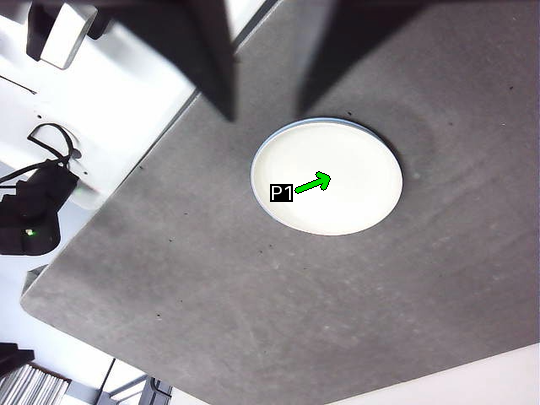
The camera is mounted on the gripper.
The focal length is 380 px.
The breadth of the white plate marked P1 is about 0.21 m.
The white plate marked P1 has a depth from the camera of 0.55 m.
